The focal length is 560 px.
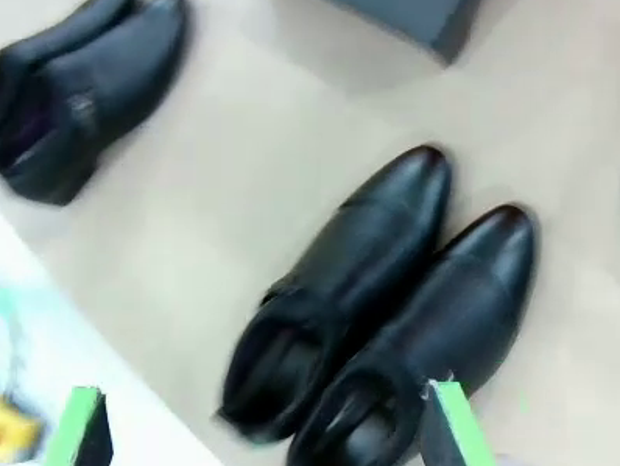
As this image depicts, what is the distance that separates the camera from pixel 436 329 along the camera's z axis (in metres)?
0.36

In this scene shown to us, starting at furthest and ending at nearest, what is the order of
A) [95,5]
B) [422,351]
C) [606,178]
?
[95,5] > [606,178] > [422,351]

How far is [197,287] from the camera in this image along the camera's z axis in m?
0.50

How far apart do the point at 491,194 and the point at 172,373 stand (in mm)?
319

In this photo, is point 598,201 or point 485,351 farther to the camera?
point 598,201

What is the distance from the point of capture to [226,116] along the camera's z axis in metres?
0.53

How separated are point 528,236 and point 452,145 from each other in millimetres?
109

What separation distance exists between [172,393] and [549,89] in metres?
0.43

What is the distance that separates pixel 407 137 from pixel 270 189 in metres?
0.13

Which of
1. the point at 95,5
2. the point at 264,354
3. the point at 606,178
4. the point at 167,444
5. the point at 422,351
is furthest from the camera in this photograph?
the point at 167,444

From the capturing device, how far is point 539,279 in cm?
41.9

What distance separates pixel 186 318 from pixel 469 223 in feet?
0.85

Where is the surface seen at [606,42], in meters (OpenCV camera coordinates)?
(0.271, -0.170, 0.442)

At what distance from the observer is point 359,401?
1.148 feet

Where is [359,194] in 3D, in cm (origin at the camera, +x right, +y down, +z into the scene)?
(3.9, -3.0, 44.0)

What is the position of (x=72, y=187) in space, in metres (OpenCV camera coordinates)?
(-0.244, -0.048, 0.546)

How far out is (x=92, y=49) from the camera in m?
0.51

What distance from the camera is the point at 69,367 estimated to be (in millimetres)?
683

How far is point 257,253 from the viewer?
49.2 centimetres

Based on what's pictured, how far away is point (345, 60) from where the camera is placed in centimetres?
50.9

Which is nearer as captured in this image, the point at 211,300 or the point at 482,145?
the point at 482,145

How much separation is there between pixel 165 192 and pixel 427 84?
26.5cm

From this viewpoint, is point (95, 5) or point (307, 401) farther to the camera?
point (95, 5)
